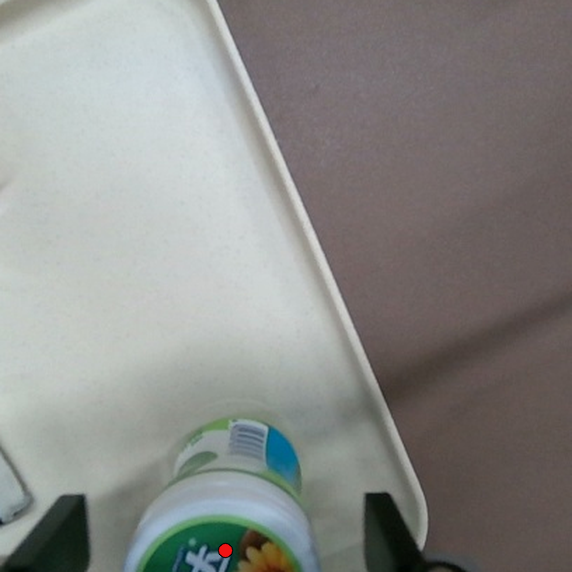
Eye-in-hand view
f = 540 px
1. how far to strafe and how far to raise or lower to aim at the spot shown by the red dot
left by 0.0 cm, down by 0.5 cm
